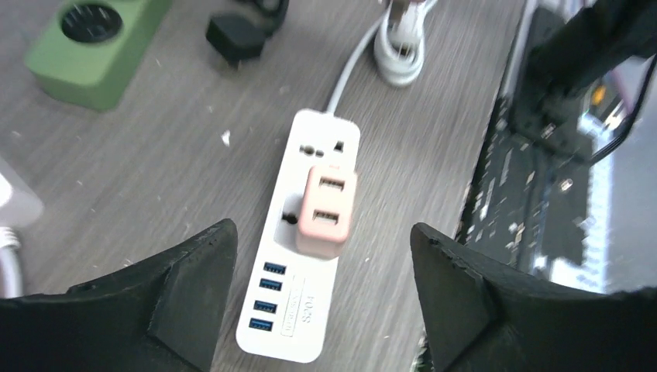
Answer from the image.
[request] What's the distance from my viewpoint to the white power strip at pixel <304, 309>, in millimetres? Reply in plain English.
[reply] The white power strip at pixel <304, 309> sits 189 mm from the camera.
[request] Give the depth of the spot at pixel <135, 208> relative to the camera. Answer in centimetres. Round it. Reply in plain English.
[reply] In camera coordinates, the spot at pixel <135, 208> has a depth of 22 cm.
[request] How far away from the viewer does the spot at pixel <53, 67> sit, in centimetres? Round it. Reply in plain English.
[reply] In this image, the depth of the spot at pixel <53, 67> is roughly 21 cm.
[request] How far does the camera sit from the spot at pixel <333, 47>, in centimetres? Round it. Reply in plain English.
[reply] The spot at pixel <333, 47> lies at roughly 30 cm from the camera.
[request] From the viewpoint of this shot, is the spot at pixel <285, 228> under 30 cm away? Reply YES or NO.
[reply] YES.
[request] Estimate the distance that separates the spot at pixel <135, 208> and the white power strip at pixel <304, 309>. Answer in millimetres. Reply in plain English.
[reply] The distance separating the spot at pixel <135, 208> and the white power strip at pixel <304, 309> is roughly 128 mm.
